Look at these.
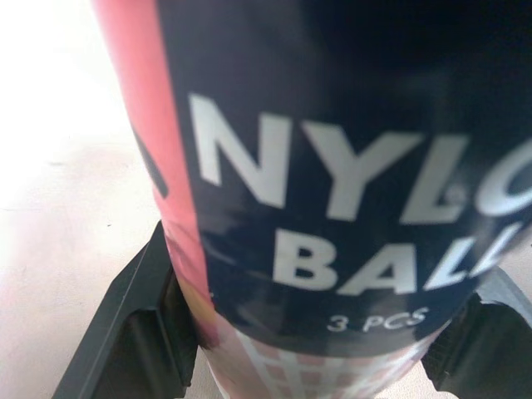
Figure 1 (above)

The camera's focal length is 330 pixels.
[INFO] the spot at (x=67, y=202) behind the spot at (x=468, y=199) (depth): 76 millimetres.
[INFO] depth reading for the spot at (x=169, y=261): 65 millimetres.
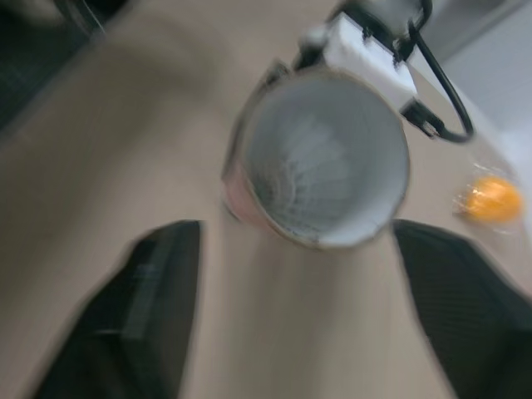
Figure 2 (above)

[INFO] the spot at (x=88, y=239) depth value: 178 millimetres.
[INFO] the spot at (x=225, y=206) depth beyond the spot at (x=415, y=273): 154 millimetres.
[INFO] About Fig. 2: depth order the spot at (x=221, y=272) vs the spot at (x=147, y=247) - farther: The spot at (x=221, y=272).
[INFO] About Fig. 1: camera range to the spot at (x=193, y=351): 69 millimetres.
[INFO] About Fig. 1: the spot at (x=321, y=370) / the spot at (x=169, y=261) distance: 35 millimetres.
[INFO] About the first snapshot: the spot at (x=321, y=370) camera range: 58 millimetres.
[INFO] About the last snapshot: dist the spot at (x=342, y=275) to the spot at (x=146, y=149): 187 millimetres.
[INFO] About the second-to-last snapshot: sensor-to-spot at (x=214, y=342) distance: 63 millimetres.
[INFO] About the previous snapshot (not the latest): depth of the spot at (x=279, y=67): 39 millimetres.
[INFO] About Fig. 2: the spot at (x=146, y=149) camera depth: 221 millimetres.
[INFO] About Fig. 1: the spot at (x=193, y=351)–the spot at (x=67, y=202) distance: 86 millimetres.
